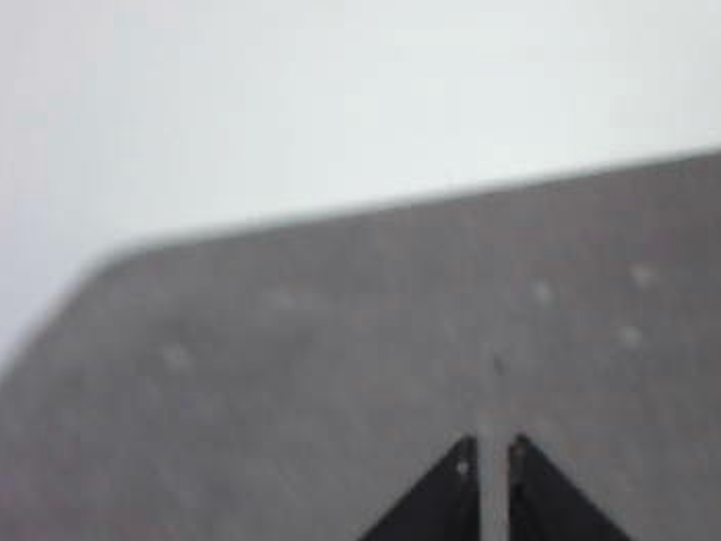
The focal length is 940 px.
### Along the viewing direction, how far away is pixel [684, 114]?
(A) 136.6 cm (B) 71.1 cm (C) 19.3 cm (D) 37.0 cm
B

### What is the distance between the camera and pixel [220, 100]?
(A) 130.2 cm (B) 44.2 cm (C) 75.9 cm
C

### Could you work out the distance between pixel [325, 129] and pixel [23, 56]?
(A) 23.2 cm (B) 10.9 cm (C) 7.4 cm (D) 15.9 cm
A

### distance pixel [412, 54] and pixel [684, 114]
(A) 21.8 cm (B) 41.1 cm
A

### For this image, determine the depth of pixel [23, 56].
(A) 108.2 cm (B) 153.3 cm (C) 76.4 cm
C

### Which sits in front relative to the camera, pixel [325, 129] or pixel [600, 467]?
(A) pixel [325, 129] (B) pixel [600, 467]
B

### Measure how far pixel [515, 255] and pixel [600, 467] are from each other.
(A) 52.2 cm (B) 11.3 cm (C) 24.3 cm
C

